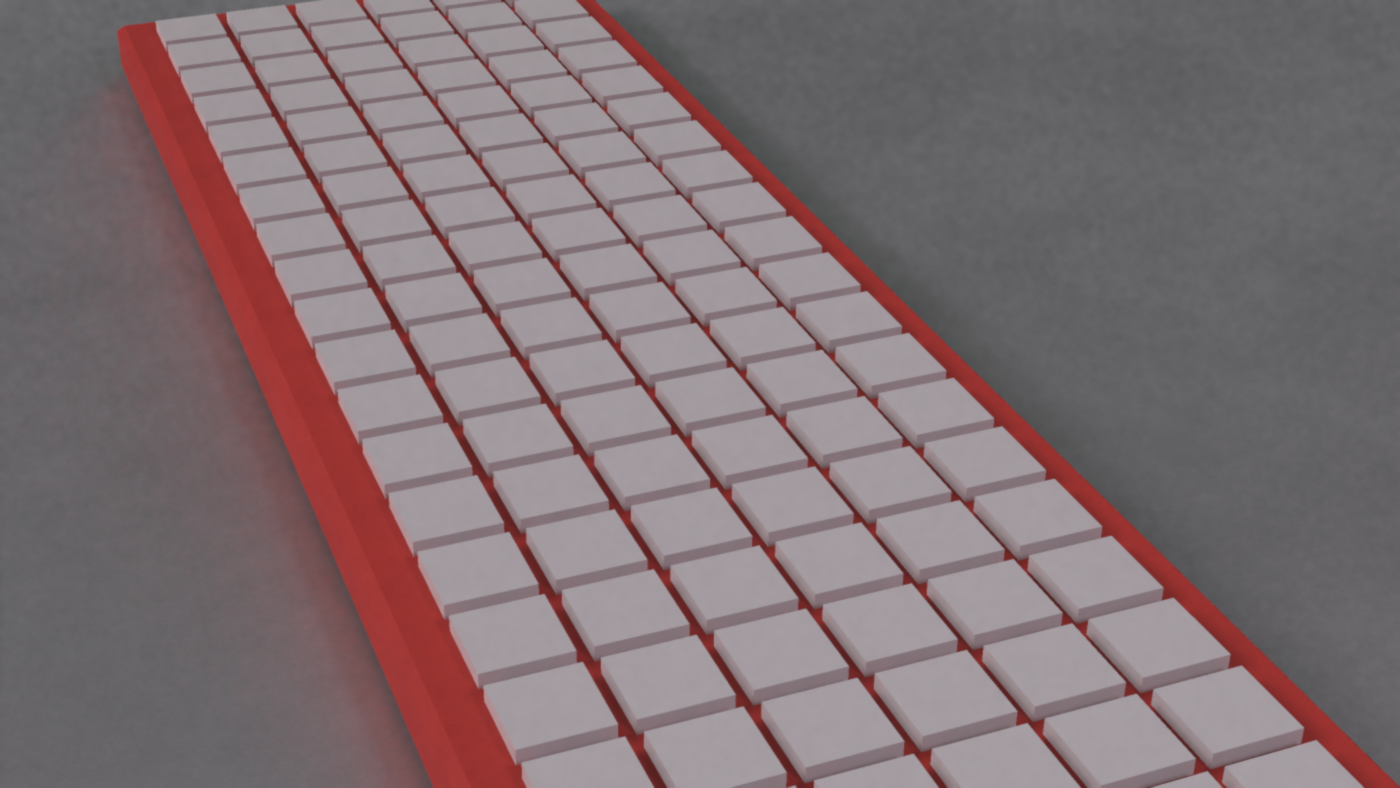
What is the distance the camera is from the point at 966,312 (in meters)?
0.456

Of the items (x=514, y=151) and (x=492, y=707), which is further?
(x=514, y=151)

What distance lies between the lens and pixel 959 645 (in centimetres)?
33.1

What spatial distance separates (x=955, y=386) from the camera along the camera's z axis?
395 mm

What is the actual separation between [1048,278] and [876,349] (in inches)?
3.13

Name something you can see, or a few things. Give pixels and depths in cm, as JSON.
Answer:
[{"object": "keyboard", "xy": [664, 438], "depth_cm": 37.8}]

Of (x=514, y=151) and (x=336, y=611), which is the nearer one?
(x=336, y=611)

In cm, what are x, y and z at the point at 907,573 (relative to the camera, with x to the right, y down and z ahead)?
(3.5, 3.0, 34.7)

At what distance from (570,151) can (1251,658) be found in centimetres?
22.1

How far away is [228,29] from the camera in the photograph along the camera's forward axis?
56.1cm

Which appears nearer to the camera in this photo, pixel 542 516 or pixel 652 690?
pixel 652 690

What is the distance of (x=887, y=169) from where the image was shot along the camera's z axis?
0.521m

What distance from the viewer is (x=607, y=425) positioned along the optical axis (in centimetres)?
38.1

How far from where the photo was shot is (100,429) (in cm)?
41.1

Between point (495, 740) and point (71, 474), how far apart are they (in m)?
0.130

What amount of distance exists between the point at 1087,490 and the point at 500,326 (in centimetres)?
12.4

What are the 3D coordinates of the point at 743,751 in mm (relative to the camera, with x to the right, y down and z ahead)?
(6, 52, 303)

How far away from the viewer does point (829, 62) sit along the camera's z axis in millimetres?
582
